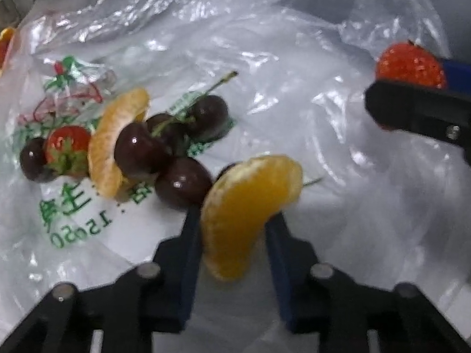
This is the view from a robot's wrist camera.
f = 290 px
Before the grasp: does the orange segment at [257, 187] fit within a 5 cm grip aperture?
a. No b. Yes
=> b.
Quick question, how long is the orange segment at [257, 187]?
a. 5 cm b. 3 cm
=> a.
